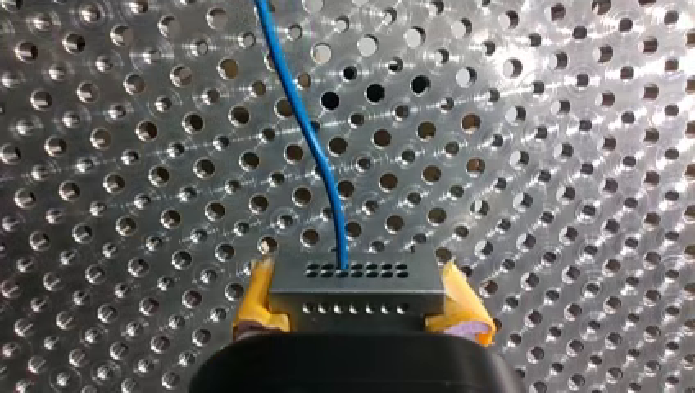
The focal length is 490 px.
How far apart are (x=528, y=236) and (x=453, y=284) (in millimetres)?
122

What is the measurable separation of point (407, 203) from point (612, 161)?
0.095 metres

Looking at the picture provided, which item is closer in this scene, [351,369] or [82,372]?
[351,369]

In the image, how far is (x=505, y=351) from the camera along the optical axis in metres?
0.248

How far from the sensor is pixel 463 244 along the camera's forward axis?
234 mm

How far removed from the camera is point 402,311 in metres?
0.123

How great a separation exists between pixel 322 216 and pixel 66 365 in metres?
0.144

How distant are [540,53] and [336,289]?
0.501 ft

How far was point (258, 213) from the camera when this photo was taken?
226mm

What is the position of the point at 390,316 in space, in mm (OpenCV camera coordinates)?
(10, 27, 123)

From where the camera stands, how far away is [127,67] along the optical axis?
0.682 ft

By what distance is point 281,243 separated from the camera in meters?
0.230

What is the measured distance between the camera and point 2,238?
0.223 metres

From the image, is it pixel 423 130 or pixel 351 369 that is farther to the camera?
pixel 423 130

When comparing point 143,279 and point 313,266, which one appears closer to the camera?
point 313,266

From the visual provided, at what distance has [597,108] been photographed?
22.1cm

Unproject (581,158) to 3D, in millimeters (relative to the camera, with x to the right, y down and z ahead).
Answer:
(105, -24, 226)

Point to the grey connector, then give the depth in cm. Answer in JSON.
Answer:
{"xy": [356, 287], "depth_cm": 12.2}
